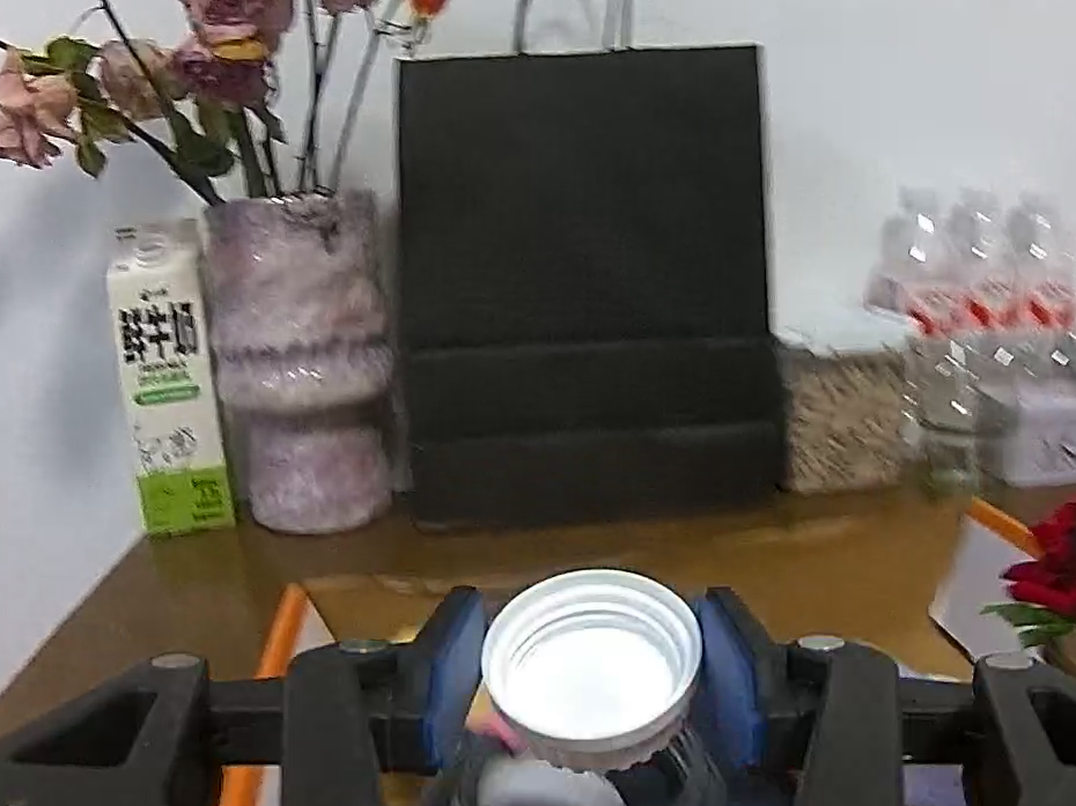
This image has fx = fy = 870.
Q: Looking at the black paper bag seen at (586, 281), how wide is it?
1: 53.0cm
2: 25.7cm
A: 2
Q: Estimate depth: the milk carton seen at (175, 385).
1: 113.9cm
2: 58.7cm
3: 221.3cm
A: 2
Q: I want to know how far the white screw cap seen at (591, 651) is from the camera.
1: 27.8cm
2: 14.0cm
3: 19.8cm
A: 2
Q: Quick one: depth of the black paper bag seen at (586, 281)?
1: 115.8cm
2: 58.3cm
3: 29.4cm
4: 14.8cm
A: 2
